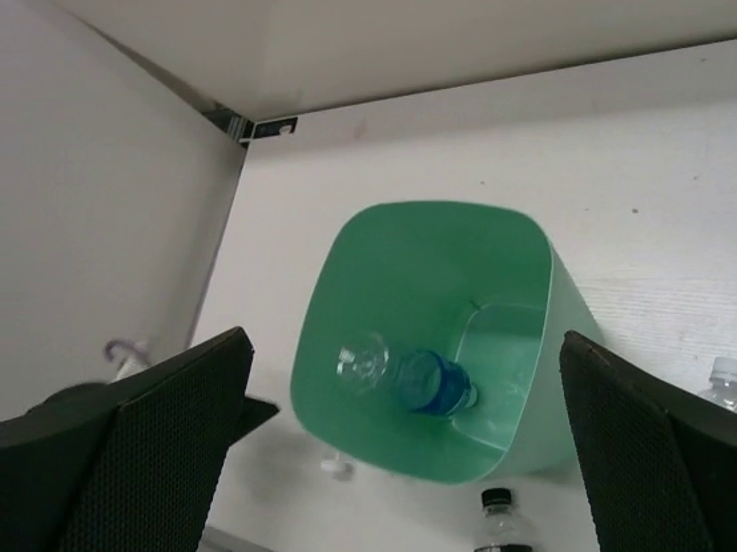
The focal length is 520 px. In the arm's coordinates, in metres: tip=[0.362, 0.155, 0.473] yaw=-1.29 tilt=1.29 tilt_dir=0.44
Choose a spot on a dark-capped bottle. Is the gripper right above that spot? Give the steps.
Dark-capped bottle: at (499, 544)
Where the gripper would land: (638, 438)
Gap right in the image ≈ -0.134 m
Gap up in the image ≈ -0.101 m
Image right, in the arm's axes = (cos(yaw), sin(yaw)) = (cos(-1.29), sin(-1.29)) = (0.277, -0.961)
Image up, in the arm's axes = (-sin(yaw), cos(yaw)) = (0.961, 0.277)
Move = gap right × image right + gap up × image up = -0.134 × (0.277, -0.961) + (-0.101) × (0.961, 0.277) = (-0.134, 0.101) m
New position = tip + move = (0.362, 0.155) + (-0.134, 0.101) = (0.228, 0.256) m
Distance to move = √((-0.134)² + 0.101²) = 0.168 m
Lined up (within 0.02 m)? 0.168 ≥ 0.02, so no
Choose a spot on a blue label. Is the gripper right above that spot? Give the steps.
Blue label: at (415, 378)
Where the gripper would land: (638, 438)
Gap right in the image ≈ -0.177 m
Gap up in the image ≈ 0.052 m
Image right, in the arm's axes = (cos(yaw), sin(yaw)) = (cos(-1.29), sin(-1.29)) = (0.277, -0.961)
Image up, in the arm's axes = (-sin(yaw), cos(yaw)) = (0.961, 0.277)
Move = gap right × image right + gap up × image up = -0.177 × (0.277, -0.961) + 0.052 × (0.961, 0.277) = (0.001, 0.185) m
New position = tip + move = (0.362, 0.155) + (0.001, 0.185) = (0.363, 0.340) m
Distance to move = √(0.001² + 0.185²) = 0.185 m
Lined up (within 0.02 m)? 0.185 ≥ 0.02, so no
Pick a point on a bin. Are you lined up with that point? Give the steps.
Bin: at (399, 218)
Where the gripper would land: (638, 438)
Gap right in the image ≈ -0.143 m
Gap up in the image ≈ 0.173 m
Image right, in the arm's axes = (cos(yaw), sin(yaw)) = (cos(-1.29), sin(-1.29)) = (0.277, -0.961)
Image up, in the arm's axes = (-sin(yaw), cos(yaw)) = (0.961, 0.277)
Move = gap right × image right + gap up × image up = -0.143 × (0.277, -0.961) + 0.173 × (0.961, 0.277) = (0.127, 0.185) m
New position = tip + move = (0.362, 0.155) + (0.127, 0.185) = (0.489, 0.340) m
Distance to move = √(0.127² + 0.185²) = 0.224 m
Lined up (within 0.02 m)? 0.224 ≥ 0.02, so no
